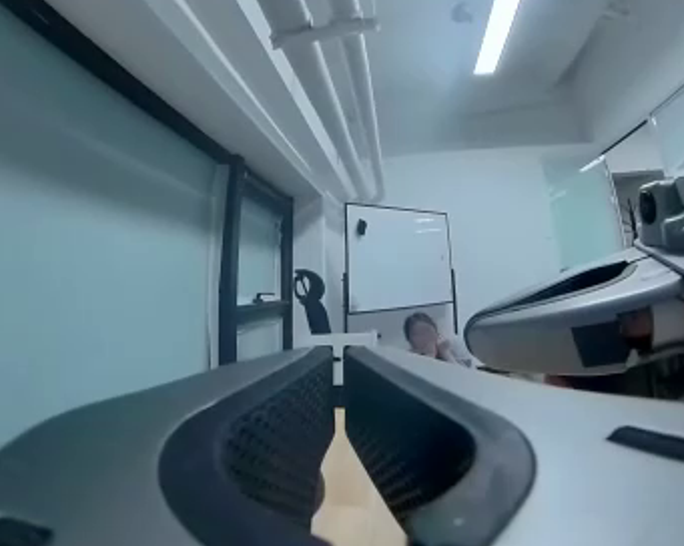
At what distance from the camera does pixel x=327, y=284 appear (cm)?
Approx. 265.1 cm.
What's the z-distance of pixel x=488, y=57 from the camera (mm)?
Approx. 1932 mm.
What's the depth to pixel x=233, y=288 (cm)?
Approx. 157.5 cm.
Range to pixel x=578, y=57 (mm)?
Approx. 2356 mm.
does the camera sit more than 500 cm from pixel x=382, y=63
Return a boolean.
False
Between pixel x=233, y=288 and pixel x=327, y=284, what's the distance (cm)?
Approx. 116.5 cm.
